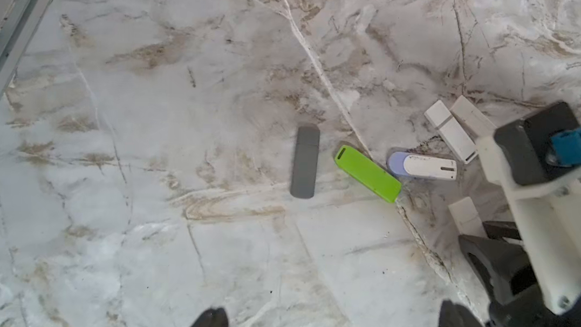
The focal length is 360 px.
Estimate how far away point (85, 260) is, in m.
0.259
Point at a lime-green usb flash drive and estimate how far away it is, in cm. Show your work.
Position in the image: (354, 163)
Edge pixels: (337, 151), (398, 194)
Span in the image = √((398 − 337)² + (194 − 151)²) = 75 px
Real span ≈ 5.8 cm
Depth = focal length × real span / span in the image = 360 × 5.8 / 75 = 27.8 cm
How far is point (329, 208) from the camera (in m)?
0.291
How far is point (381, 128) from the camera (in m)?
0.310
